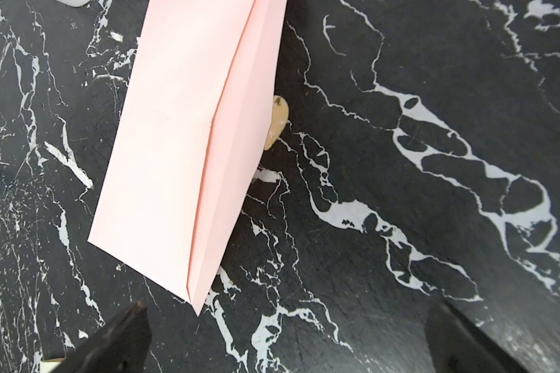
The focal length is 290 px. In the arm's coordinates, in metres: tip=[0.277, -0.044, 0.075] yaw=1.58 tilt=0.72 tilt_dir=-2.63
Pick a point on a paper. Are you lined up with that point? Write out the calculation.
Paper: at (194, 125)
Where the gripper would land, going straight down: (339, 270)
Gap right in the image ≈ -0.098 m
Gap up in the image ≈ 0.082 m
Image right, in the arm's axes = (cos(yaw), sin(yaw)) = (cos(1.58), sin(1.58)) = (-0.009, 1.000)
Image up, in the arm's axes = (-sin(yaw), cos(yaw)) = (-1.000, -0.009)
Move = gap right · image right + gap up · image up = -0.098 · (-0.009, 1.000) + 0.082 · (-1.000, -0.009) = (-0.081, -0.099) m
Target = tip + move = (0.277, -0.044) + (-0.081, -0.099) = (0.196, -0.143) m
Length of the move = √((-0.081)² + (-0.099)²) = 0.128 m
Lined up (within 0.02 m)? 0.128 ≥ 0.02, so no
